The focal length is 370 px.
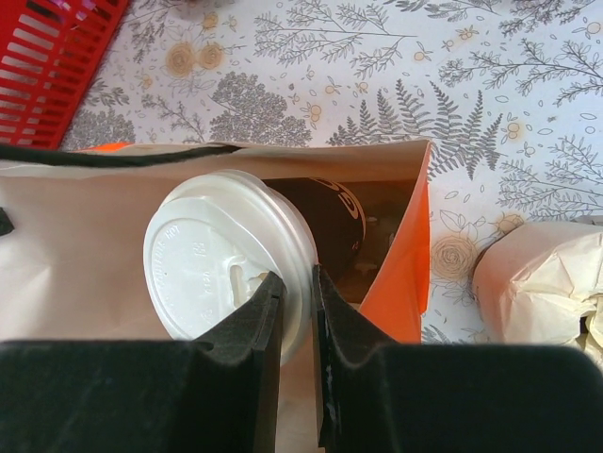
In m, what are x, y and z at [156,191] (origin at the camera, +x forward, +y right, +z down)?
(0.214, -0.084, -0.023)

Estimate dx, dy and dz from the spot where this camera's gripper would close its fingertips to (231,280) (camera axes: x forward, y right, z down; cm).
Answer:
(0.2, -2.7, 0.1)

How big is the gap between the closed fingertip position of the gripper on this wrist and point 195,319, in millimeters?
54

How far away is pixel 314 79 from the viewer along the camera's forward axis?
14.72 inches

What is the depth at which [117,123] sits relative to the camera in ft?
1.507

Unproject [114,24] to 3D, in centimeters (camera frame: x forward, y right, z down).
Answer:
(43.7, -22.4, -24.6)

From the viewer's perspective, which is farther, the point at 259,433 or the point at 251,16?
the point at 251,16

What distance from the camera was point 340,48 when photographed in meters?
0.364

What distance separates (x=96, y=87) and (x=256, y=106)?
231mm

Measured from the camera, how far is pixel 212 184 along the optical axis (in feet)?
0.481

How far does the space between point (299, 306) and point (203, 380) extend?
4.01 inches

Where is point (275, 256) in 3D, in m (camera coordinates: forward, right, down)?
(0.136, -0.010, 0.009)

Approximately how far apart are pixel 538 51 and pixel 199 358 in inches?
14.98

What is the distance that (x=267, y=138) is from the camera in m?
0.394

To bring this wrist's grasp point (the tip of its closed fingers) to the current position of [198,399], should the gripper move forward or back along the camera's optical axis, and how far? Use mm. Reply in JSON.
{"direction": "back", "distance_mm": 110}

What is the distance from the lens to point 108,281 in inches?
9.11

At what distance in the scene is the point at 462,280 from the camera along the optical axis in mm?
338

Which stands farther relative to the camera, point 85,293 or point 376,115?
point 376,115

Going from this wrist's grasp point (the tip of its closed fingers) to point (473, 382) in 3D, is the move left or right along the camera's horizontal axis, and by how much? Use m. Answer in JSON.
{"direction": "right", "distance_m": 0.016}

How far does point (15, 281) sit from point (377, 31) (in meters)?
0.350

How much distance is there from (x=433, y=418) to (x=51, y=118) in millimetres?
547

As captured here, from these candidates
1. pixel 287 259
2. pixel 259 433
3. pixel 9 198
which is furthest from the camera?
pixel 9 198

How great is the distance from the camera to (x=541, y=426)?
0.096 ft

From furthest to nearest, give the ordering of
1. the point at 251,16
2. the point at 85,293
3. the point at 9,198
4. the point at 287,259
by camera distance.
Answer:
the point at 251,16 → the point at 85,293 → the point at 9,198 → the point at 287,259

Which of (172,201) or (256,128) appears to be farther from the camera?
(256,128)

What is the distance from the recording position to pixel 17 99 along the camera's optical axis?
0.399 meters

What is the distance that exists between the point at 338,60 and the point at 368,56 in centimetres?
3.0
